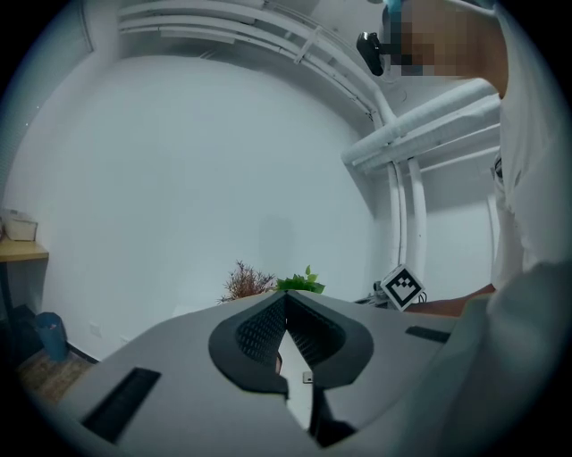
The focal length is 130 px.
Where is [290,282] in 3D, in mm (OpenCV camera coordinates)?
(22, 246, 573)

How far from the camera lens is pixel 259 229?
0.735 metres

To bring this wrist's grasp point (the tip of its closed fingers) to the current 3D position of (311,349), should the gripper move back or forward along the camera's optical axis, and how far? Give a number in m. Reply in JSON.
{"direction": "back", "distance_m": 0.037}

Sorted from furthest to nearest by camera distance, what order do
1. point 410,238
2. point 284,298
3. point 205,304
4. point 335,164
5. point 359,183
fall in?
point 359,183 → point 335,164 → point 410,238 → point 205,304 → point 284,298

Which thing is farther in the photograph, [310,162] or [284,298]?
[310,162]

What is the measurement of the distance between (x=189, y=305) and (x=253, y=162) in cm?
85.3

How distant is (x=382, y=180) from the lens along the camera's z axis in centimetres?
125.4

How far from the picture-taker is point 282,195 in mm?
815

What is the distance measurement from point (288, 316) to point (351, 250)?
1.123m

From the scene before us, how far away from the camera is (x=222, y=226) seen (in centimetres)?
65.1

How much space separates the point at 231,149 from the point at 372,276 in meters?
1.608

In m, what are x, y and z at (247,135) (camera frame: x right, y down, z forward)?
(-0.238, -0.581, 0.740)

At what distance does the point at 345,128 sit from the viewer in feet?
4.030

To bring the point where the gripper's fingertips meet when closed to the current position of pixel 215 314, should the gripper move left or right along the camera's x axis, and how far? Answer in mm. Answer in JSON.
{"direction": "left", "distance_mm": 49}

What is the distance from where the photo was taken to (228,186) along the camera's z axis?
0.676 metres

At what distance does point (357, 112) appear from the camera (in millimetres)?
1292

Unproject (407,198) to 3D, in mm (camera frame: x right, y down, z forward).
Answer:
(1072, -250, 927)

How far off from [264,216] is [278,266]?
0.981 feet

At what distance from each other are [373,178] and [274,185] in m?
1.225

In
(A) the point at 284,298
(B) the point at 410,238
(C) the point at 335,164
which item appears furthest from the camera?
(C) the point at 335,164

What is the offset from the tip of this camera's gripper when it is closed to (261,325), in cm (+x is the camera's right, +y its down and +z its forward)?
(-2.3, 0.8, -3.8)

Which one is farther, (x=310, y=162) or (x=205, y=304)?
(x=310, y=162)

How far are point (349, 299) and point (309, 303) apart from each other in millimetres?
1218

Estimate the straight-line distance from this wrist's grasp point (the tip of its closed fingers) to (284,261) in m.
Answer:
0.693

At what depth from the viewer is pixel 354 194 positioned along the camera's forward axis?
1144 millimetres

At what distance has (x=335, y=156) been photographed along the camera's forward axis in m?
1.080
